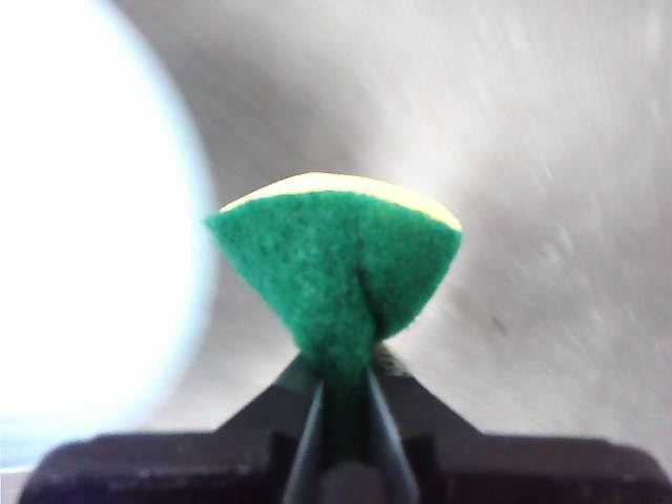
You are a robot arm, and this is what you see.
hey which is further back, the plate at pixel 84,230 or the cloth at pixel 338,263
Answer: The plate
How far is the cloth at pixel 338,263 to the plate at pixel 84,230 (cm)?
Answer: About 23.7 cm
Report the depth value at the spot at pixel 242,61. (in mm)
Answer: About 288 mm
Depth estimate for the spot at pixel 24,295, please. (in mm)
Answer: About 276 mm
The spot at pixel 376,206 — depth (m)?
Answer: About 0.106 m
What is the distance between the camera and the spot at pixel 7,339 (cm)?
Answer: About 27.3 cm
